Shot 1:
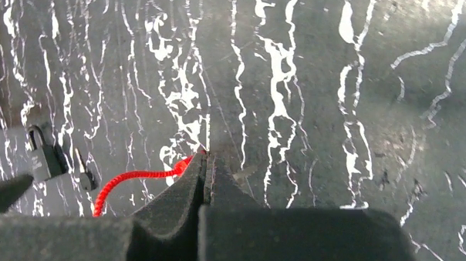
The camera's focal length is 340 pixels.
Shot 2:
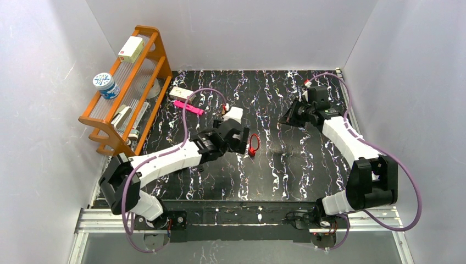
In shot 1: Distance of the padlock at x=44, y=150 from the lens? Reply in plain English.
49.0cm.

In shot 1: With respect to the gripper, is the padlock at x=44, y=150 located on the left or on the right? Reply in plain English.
Easy: left.

